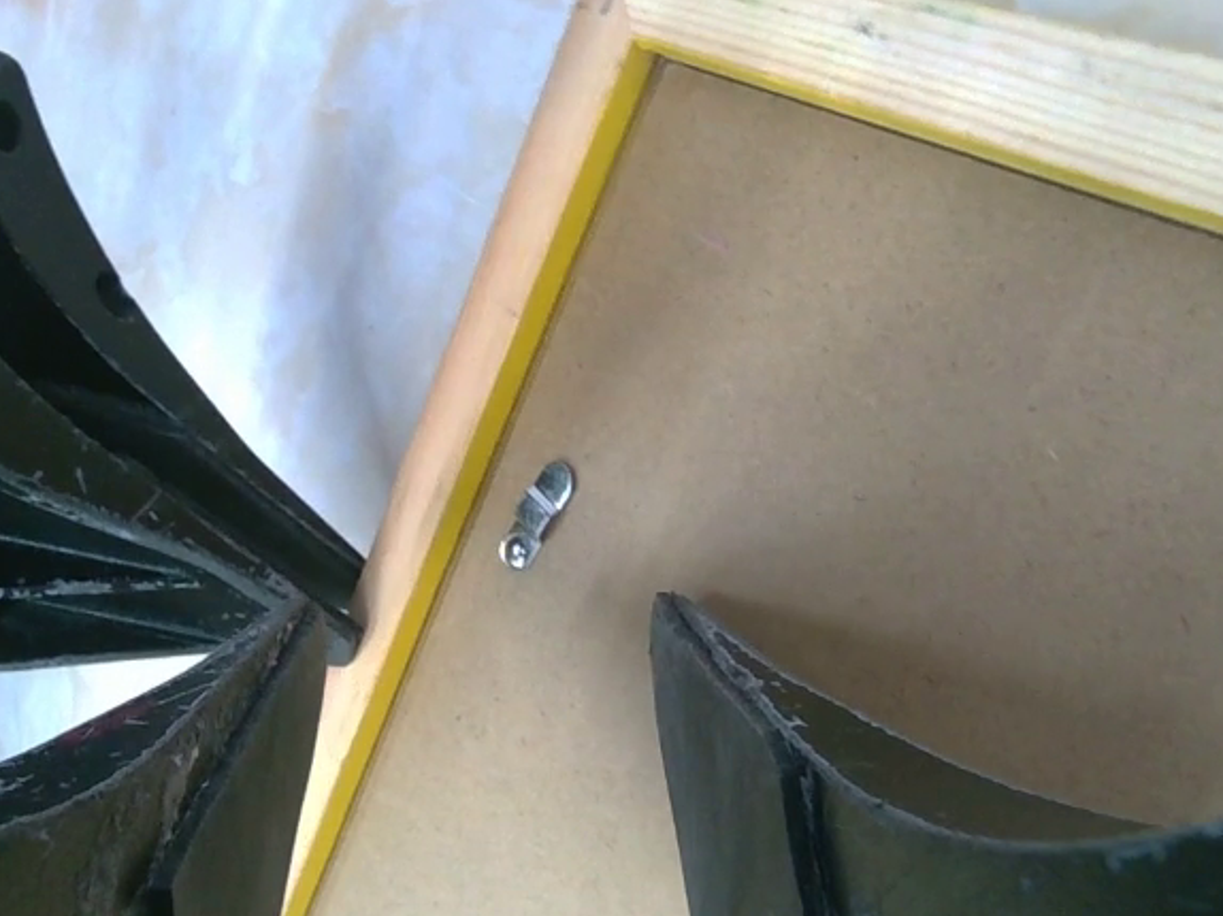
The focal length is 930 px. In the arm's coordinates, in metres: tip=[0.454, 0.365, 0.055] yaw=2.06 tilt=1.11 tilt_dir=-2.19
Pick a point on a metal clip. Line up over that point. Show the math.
Metal clip: pixel (546, 497)
Where the gripper would land: (597, 606)
Gap right in the picture ≈ -0.008 m
Gap up in the picture ≈ 0.020 m
Picture right, in the arm's axes = (cos(yaw), sin(yaw)) = (cos(2.06), sin(2.06)) = (-0.470, 0.883)
Picture up, in the arm's axes = (-sin(yaw), cos(yaw)) = (-0.883, -0.470)
Move = gap right × picture right + gap up × picture up = -0.008 × (-0.470, 0.883) + 0.020 × (-0.883, -0.470) = (-0.014, -0.016) m
Goal = tip + move = (0.454, 0.365) + (-0.014, -0.016) = (0.440, 0.349) m
Length of the move = √((-0.014)² + (-0.016)²) = 0.021 m
Lined up to begin with (within 0.02 m)? 0.021 ≥ 0.02, so no
